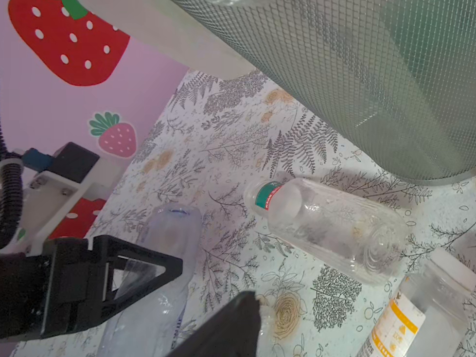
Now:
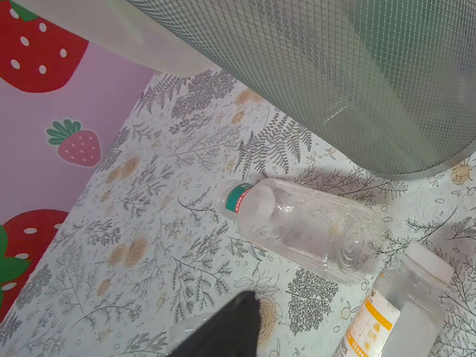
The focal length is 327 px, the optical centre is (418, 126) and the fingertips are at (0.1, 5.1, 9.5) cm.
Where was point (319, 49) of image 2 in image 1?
[360, 60]
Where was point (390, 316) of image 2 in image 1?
[415, 319]
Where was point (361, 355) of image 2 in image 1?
[387, 355]
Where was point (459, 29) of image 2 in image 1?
out of view
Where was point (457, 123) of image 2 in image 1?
out of view
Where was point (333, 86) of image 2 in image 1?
[369, 94]
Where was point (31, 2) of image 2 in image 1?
[106, 13]
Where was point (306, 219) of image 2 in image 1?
[331, 219]
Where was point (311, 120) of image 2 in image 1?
[344, 124]
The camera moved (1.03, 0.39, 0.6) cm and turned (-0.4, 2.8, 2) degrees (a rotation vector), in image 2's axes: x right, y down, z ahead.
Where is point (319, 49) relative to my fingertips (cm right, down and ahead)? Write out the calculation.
Same point in image 1: (360, 60)
Lens distortion: small
Without the rotation = (360, 60) rotated by (0.4, -2.8, -2) degrees = (341, 59)
Parallax in x = 341 − 319 = 22 px
Pixels from centre = 341 − 418 = -77 px
Depth = (focal length × move right − pixels from centre × move ahead) / parallax = (327 × 1.03 − (-77) × 0.6) / 22 = (336.81 − (-46.2)) / 22 = 383.01 / 22 = 17.4 cm
Right of the camera ≈ -5.3 cm
Down from the camera ≈ -3.8 cm
From the fingertips = (right, down, depth) − fingertips = (-5.3, -3.8, 17.4) − (0.1, 5.1, 9.5) = (-5.4, -8.9, 7.9) cm
Between the fingers? no
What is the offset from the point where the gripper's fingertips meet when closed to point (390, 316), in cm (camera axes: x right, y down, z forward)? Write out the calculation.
Same point in image 1: (415, 319)
Lens distortion: small
Without the rotation = (415, 319) rotated by (0.4, -2.8, -2) degrees = (406, 316)
Parallax in x = 406 − 390 = 16 px
Pixels from centre = 406 − 418 = -12 px
Depth = (focal length × move right − pixels from centre × move ahead) / parallax = (327 × 1.03 − (-12) × 0.6) / 16 = (336.81 − (-7.2)) / 16 = 344.01 / 16 = 21.5 cm
Right of the camera ≈ -1.8 cm
Down from the camera ≈ 11.6 cm
From the fingertips = (right, down, depth) − fingertips = (-1.8, 11.6, 21.5) − (0.1, 5.1, 9.5) = (-1.9, 6.5, 12.0) cm
Between the fingers? no
